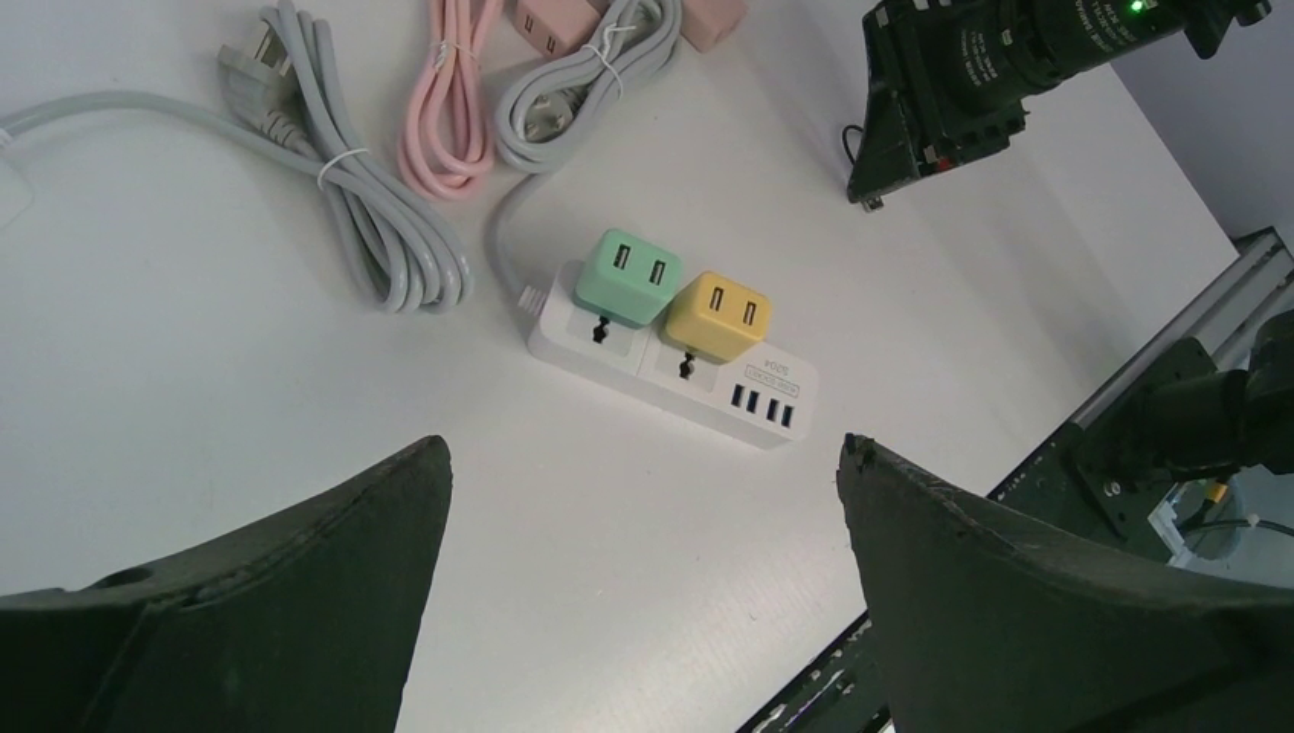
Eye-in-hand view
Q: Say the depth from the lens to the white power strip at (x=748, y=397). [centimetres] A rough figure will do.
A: The white power strip at (x=748, y=397) sits about 35 centimetres away.
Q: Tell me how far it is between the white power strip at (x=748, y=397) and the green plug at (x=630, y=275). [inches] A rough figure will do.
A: Approximately 4 inches.
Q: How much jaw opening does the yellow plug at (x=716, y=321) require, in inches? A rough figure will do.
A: roughly 2 inches
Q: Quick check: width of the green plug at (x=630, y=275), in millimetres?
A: Just about 41 millimetres.
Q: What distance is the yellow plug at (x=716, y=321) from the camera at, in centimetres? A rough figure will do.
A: The depth is 31 centimetres.
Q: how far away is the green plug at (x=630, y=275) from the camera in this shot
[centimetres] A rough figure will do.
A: Roughly 30 centimetres.
